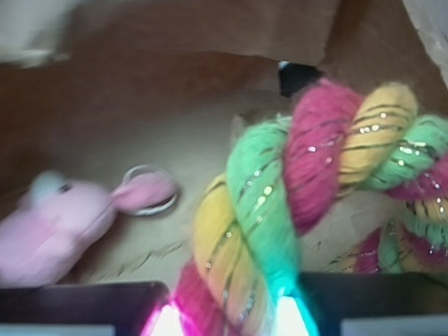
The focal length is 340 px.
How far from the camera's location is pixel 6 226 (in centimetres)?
14.9

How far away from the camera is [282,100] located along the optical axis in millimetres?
224

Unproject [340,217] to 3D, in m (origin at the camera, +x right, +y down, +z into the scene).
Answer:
(0.069, 0.030, 0.200)

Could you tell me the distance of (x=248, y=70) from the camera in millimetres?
216

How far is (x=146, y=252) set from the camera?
190 millimetres

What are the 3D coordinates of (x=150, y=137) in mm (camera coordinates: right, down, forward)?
(-46, -19, 209)

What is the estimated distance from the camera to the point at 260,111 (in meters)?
0.221

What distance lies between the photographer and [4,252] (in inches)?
5.64

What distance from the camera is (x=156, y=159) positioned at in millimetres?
209

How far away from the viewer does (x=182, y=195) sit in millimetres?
202

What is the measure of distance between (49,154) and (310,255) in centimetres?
16.3

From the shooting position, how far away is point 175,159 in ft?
0.688

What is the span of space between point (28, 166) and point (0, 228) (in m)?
0.052

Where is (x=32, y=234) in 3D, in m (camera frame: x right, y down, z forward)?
(-0.087, 0.030, 0.148)
